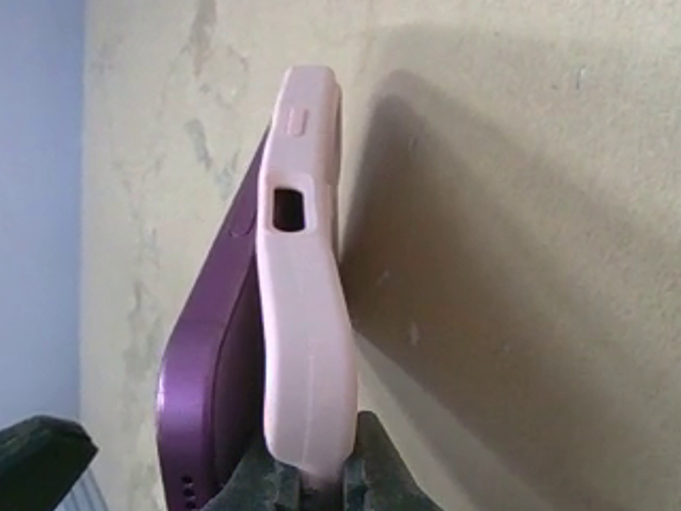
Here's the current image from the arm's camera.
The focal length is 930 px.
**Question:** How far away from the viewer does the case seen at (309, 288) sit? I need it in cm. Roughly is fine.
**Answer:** The case seen at (309, 288) has a depth from the camera of 13cm.

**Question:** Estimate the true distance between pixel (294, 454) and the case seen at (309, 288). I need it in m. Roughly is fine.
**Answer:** The distance of pixel (294, 454) from the case seen at (309, 288) is about 0.02m.

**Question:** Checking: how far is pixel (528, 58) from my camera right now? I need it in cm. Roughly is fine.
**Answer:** Measured from the camera, pixel (528, 58) is 19cm away.

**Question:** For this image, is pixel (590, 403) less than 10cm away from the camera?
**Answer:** No

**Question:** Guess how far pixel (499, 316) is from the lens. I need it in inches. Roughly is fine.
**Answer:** The depth of pixel (499, 316) is 8in.

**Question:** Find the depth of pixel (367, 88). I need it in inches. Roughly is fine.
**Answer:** Seen from the camera, pixel (367, 88) lies at a depth of 10in.

